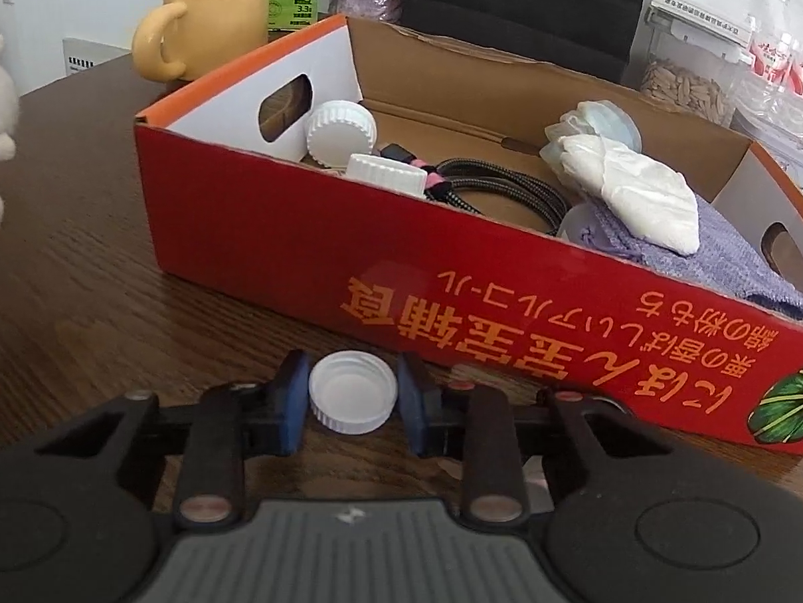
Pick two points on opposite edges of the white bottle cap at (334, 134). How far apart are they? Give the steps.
Actual size ~ 3.9 cm
Edges: (306, 134), (376, 134)
Size in the image = 376 - 306 = 70 px
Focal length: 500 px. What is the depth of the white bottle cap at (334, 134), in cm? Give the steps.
Depth = focal length * actual size / size in the image = 500 * 3.9 / 70 = 27.9 cm
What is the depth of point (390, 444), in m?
0.154
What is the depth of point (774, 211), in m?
0.229
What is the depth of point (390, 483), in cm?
14.3
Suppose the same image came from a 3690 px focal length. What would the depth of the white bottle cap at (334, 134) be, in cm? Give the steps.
Depth = focal length * actual size / size in the image = 3690 * 3.9 / 70 = 205.6 cm
